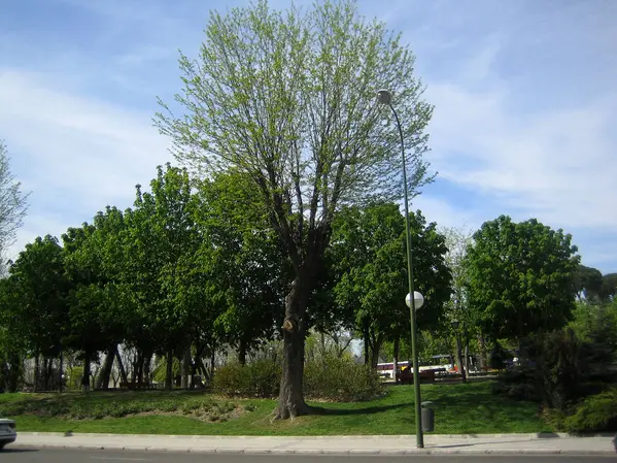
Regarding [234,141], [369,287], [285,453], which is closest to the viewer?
[285,453]

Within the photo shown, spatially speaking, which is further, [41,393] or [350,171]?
[41,393]

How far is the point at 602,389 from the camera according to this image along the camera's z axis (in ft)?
61.1

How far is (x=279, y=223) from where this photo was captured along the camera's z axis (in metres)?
22.1

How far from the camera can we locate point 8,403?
3242 centimetres

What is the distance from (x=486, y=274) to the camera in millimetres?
39177

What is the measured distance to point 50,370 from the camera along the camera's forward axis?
48.2 metres

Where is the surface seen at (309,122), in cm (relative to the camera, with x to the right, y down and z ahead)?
(4, -415, 2184)

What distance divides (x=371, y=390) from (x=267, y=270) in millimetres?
13303

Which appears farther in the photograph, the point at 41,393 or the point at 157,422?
the point at 41,393

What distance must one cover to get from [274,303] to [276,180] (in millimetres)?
16799

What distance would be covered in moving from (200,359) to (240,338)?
347 inches

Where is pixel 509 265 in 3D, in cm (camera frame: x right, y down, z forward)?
(1369, 231, 3918)

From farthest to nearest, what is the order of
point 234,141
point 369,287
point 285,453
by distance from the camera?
1. point 369,287
2. point 234,141
3. point 285,453

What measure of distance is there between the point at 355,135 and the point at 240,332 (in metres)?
18.8

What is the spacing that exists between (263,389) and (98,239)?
60.1 feet

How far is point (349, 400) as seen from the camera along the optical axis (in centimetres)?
2556

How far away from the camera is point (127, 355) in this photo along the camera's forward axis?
67.1m

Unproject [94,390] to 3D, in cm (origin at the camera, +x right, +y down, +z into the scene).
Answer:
(-1484, 1098, 3983)

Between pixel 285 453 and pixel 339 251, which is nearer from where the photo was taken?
pixel 285 453

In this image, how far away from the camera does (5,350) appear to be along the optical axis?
1492 inches

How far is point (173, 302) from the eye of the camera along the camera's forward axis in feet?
116

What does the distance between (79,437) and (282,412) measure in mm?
7889
